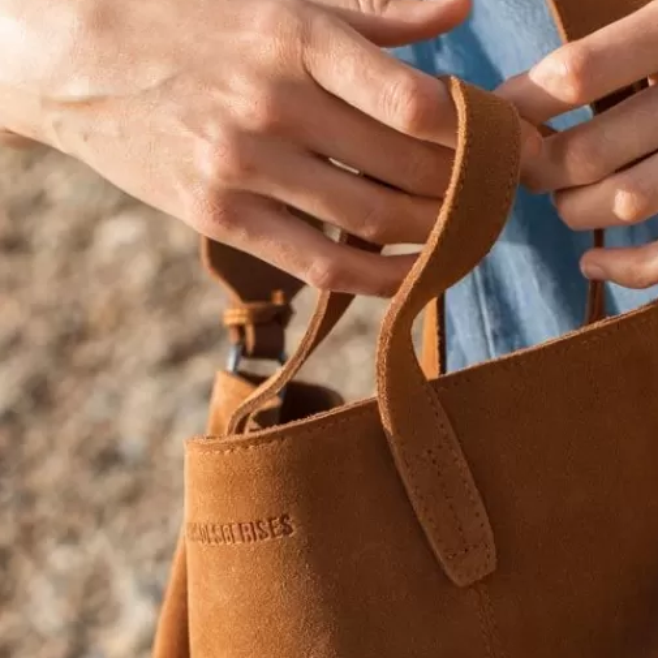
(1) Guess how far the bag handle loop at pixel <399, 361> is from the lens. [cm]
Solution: 79.5cm
